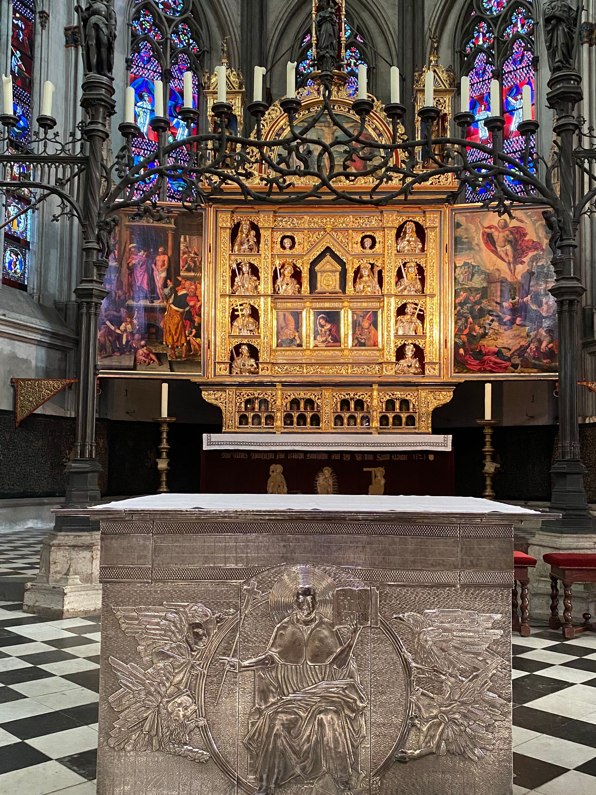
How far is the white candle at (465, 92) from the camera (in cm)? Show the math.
Endpoints: (465, 76), (465, 112)
Physical size: about 26.4 cm
Apparent size = 112 - 76 = 36 px
Focal length: about 740 px
Depth = focal length * physical size / apparent size = 740 * 26.4 / 36 = 542.7 cm
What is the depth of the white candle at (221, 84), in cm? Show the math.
Endpoints: (221, 64), (221, 103)
Physical size: about 34.1 cm
Apparent size = 103 - 64 = 39 px
Depth = focal length * physical size / apparent size = 740 * 34.1 / 39 = 647.0 cm
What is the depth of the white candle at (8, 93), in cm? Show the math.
Endpoints: (7, 75), (8, 115)
Physical size: about 31.1 cm
Apparent size = sqrt((8 - 7)^2 + (115 - 75)^2) = 40 px
Depth = focal length * physical size / apparent size = 740 * 31.1 / 40 = 575.4 cm
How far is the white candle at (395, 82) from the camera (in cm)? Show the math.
Endpoints: (394, 65), (394, 103)
Physical size: about 27.8 cm
Apparent size = 103 - 65 = 38 px
Depth = focal length * physical size / apparent size = 740 * 27.8 / 38 = 541.4 cm
